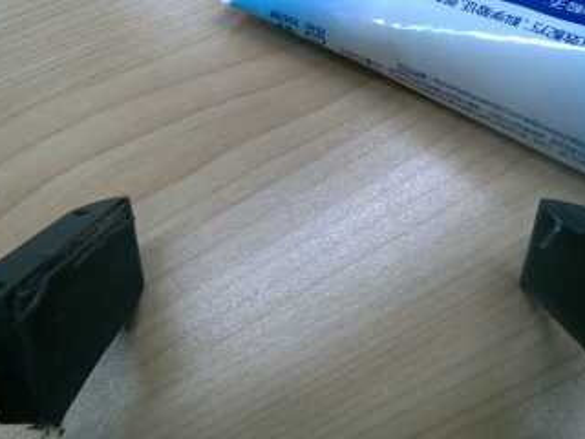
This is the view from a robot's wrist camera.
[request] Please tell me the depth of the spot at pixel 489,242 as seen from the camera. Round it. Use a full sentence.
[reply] In camera coordinates, the spot at pixel 489,242 has a depth of 10 cm.
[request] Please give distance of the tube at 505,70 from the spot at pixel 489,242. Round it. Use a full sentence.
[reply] The Euclidean distance from the tube at 505,70 to the spot at pixel 489,242 measures 4 cm.
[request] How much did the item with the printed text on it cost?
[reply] Can't tell from the photo
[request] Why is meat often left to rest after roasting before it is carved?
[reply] Resting helps the meat keep more of its juices when it is cut.
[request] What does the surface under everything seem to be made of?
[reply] Wood or wood-look laminate
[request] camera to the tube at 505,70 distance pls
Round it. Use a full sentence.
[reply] From where the picture was taken, the tube at 505,70 is about 9 cm away.
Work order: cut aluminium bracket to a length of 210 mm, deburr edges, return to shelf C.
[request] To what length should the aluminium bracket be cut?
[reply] 210 mm
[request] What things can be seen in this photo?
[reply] A white and blue tube, two black gripper fingers, a tabletop
